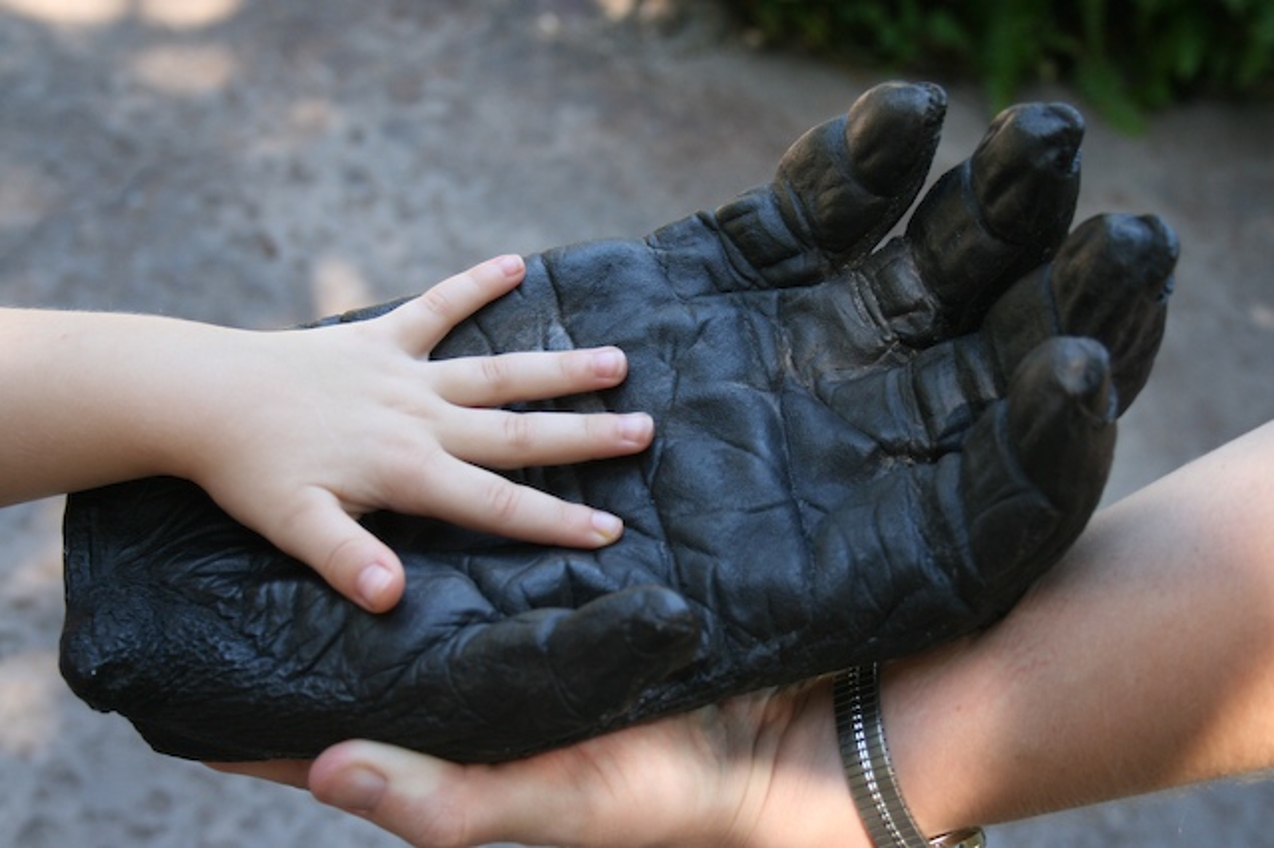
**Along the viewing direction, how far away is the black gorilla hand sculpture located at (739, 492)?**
0.507 m

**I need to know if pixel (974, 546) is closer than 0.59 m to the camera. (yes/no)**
yes

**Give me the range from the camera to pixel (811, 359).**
0.529 m

